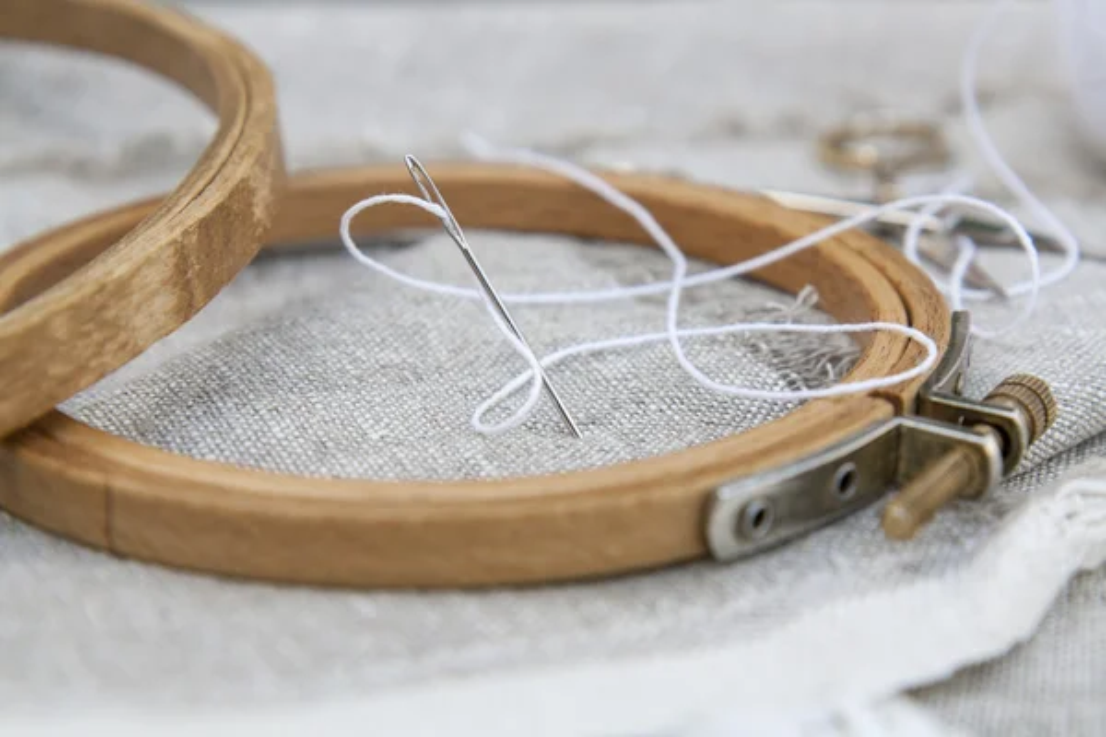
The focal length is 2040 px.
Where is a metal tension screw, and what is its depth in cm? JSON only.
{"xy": [961, 463], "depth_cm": 24.9}
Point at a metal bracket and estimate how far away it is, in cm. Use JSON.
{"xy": [867, 465], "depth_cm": 25.2}
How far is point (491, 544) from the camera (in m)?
0.243
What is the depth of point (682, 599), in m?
0.246
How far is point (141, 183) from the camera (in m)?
0.364
